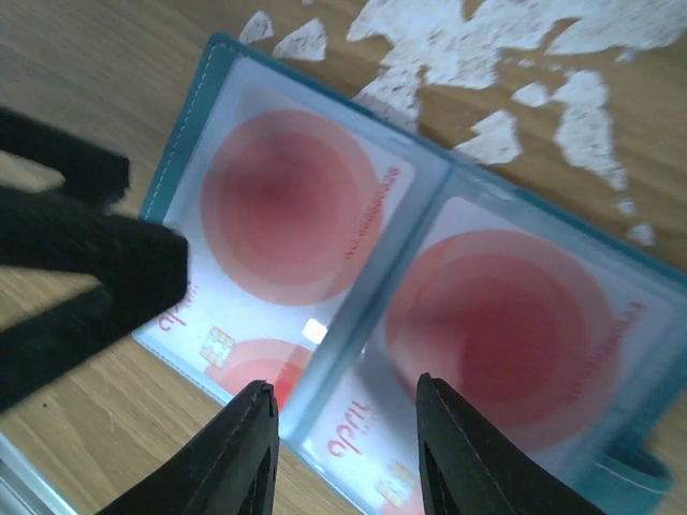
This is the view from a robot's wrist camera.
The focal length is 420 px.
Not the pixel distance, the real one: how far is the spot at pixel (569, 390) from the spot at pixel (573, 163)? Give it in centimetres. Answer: About 5.6 centimetres.
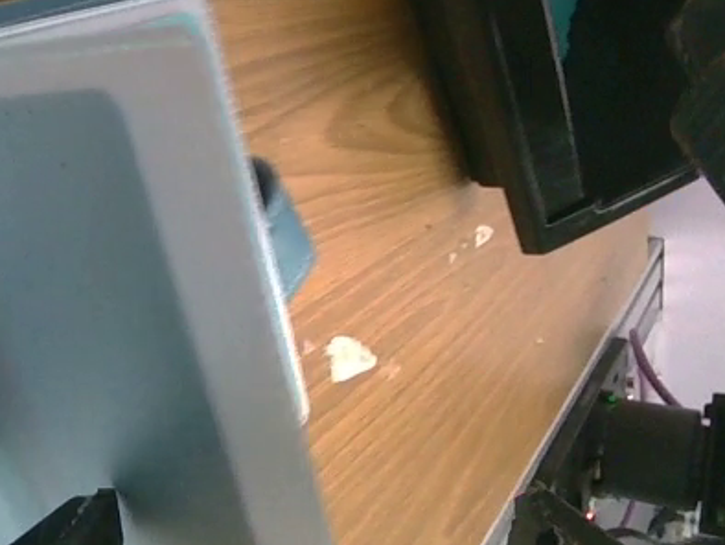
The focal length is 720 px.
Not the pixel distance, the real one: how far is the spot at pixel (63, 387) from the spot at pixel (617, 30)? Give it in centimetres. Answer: About 29.8 centimetres.
